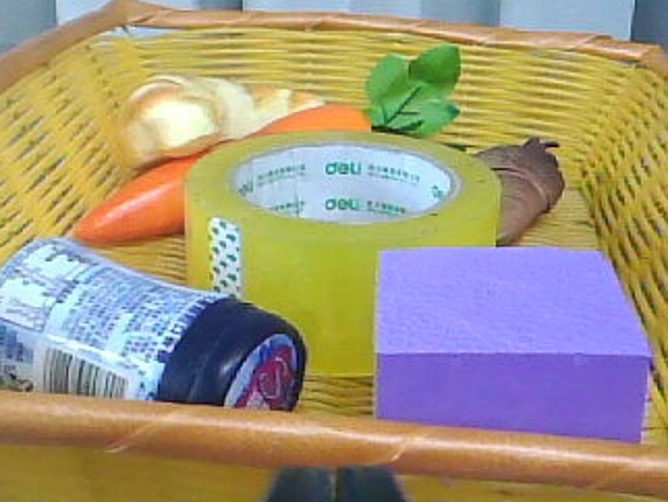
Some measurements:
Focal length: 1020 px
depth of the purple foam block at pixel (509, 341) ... 226 mm
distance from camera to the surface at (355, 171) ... 394 mm
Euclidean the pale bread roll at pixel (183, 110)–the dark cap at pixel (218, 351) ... 179 mm
